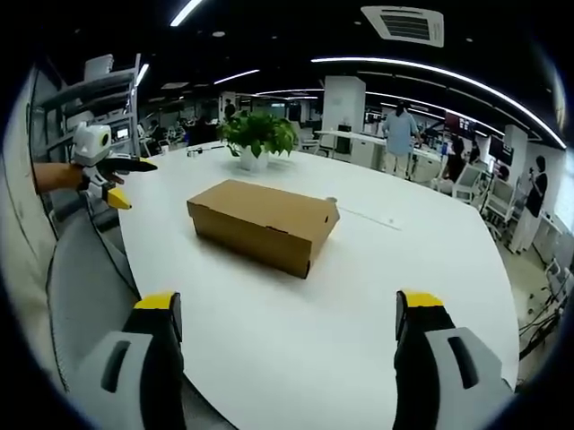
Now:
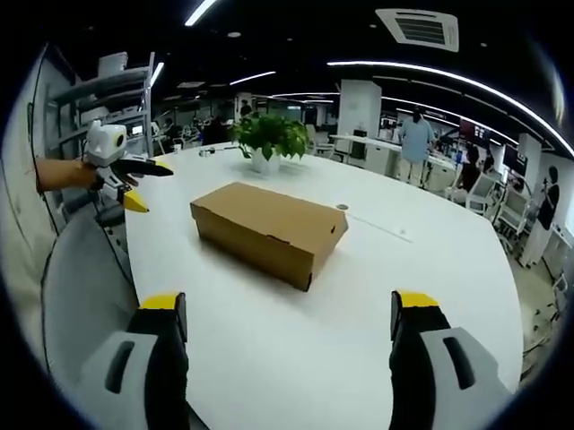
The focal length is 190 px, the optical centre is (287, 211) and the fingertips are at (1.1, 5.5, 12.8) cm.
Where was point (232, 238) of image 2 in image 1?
[230, 233]
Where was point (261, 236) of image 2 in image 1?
[260, 228]
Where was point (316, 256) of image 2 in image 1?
[313, 244]
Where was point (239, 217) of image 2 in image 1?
[235, 211]
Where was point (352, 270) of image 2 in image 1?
[345, 258]
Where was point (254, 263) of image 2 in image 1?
[252, 255]
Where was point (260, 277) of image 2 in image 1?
[259, 268]
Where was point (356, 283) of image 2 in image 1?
[350, 270]
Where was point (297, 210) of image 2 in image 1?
[291, 202]
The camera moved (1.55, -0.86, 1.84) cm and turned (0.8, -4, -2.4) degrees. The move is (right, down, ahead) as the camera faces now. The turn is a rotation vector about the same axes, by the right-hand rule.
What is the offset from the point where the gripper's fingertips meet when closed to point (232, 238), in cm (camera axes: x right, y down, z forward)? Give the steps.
Same point in image 1: (230, 233)
Lens distortion: small
Without the rotation = (230, 233) rotated by (-0.8, 4, 2.4) degrees = (243, 233)
Disparity in x = 243 − 232 = 11 px
Pixels from centre = 243 − 287 = -44 px
Depth = (focal length × move right − pixels from centre × move ahead) / disparity = (190 × 1.55 − (-44) × 1.84) / 11 = (294.5 − (-80.96)) / 11 = 375.46 / 11 = 34.1 cm
Right of the camera ≈ -10.3 cm
Down from the camera ≈ 5.0 cm
Offset = (right, down, depth) − fingertips = (-10.3, 5.0, 34.1) − (1.1, 5.5, 12.8) = (-11.4, -0.5, 21.3) cm
Between the fingers? no
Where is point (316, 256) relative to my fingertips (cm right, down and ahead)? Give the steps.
Same point in image 1: (313, 244)
Lens distortion: small
Without the rotation = (313, 244) rotated by (-0.8, 4, 2.4) degrees = (325, 249)
Disparity in x = 325 − 316 = 9 px, too small to triangulate
Depth by eye ≈ 26.6 cm
Right of the camera ≈ 4.1 cm
Down from the camera ≈ 6.5 cm
Offset = (right, down, depth) − fingertips = (4.1, 6.5, 26.6) − (1.1, 5.5, 12.8) = (3.0, 1.0, 13.8) cm
Between the fingers? no
